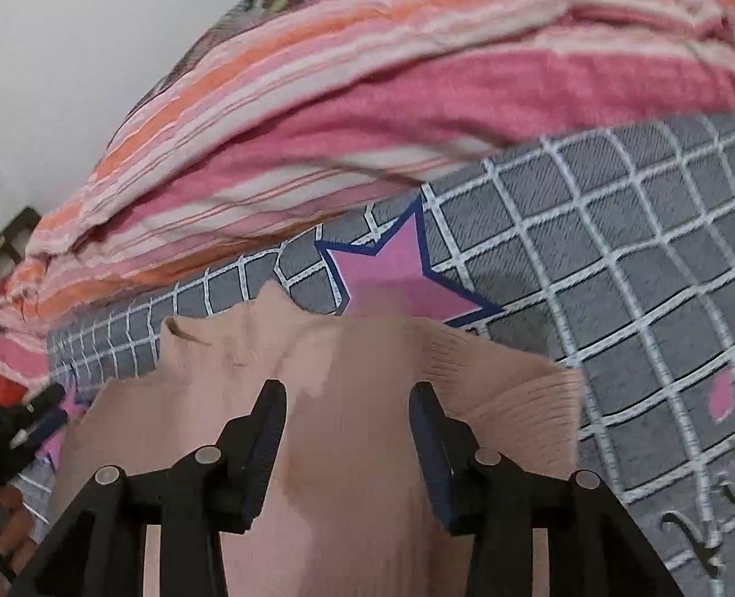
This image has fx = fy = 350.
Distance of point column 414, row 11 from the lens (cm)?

roughly 18.9 cm

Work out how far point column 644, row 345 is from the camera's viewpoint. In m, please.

roughly 0.130 m

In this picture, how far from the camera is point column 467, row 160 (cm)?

roughly 21.0 cm

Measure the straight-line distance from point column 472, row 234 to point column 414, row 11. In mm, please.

roughly 175 mm

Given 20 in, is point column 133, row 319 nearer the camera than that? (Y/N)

Y

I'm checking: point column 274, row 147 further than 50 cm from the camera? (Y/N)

N

